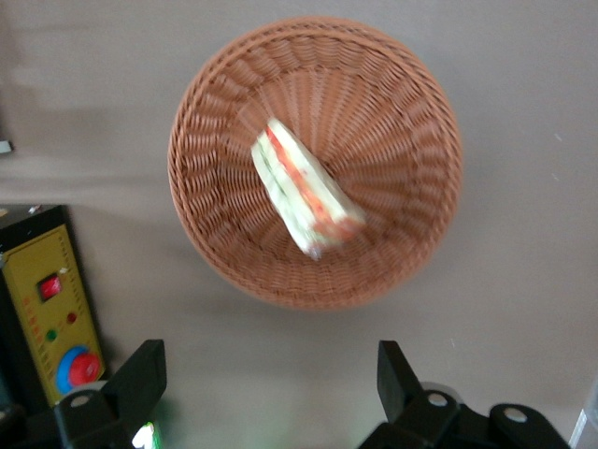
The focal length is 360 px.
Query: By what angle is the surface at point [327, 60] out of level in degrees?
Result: 59°
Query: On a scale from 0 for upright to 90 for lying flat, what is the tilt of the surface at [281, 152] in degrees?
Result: 41°
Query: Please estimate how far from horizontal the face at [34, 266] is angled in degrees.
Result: 89°
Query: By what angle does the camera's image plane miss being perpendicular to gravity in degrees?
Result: 21°
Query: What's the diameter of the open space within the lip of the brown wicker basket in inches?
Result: 11 inches
